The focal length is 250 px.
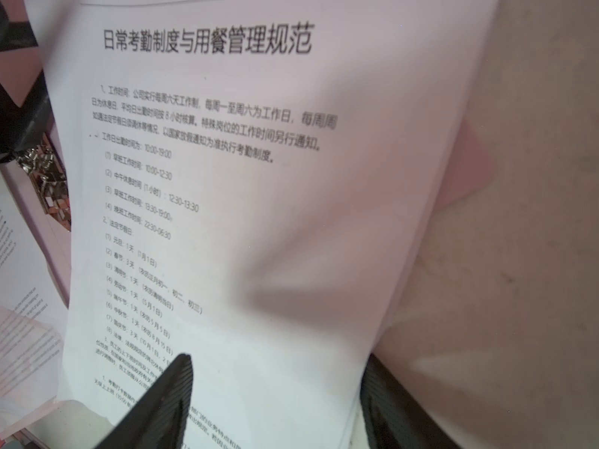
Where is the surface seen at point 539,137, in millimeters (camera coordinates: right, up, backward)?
(58, 20, -68)

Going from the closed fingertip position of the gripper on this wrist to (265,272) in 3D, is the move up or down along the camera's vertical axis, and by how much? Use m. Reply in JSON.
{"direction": "up", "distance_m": 0.032}

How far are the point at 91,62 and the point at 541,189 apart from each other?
18.3 centimetres

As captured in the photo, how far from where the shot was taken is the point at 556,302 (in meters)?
0.07

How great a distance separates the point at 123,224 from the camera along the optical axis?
13.0 cm

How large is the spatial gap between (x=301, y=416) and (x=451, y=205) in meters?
0.10

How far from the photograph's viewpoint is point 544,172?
0.07 meters

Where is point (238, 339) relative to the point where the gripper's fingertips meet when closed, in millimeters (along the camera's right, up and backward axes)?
(-17, -1, -23)

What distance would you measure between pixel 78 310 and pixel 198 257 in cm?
14.5

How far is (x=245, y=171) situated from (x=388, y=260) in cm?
5.8

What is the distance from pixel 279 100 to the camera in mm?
83

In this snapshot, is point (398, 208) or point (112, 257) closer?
point (398, 208)

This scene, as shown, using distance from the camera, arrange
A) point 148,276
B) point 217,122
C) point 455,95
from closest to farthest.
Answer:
1. point 455,95
2. point 217,122
3. point 148,276

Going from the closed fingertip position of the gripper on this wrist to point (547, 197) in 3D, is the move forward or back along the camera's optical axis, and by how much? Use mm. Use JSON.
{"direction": "back", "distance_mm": 24}

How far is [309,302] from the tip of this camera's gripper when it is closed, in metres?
0.03

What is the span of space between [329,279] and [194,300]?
6.9cm

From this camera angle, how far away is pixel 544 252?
0.07 metres

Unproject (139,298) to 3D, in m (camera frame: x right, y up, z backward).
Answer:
(-0.093, -0.040, -0.137)

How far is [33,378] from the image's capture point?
0.832 ft

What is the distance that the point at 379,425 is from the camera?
0.08 m

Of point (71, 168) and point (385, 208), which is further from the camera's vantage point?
point (71, 168)

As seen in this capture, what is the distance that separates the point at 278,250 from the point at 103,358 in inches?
6.99

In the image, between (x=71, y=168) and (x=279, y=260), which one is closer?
(x=279, y=260)

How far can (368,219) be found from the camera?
0.280 ft

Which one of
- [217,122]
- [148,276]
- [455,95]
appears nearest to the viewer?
[455,95]

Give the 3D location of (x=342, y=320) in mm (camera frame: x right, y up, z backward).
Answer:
(16, -34, -97)

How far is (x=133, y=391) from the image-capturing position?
0.16 metres
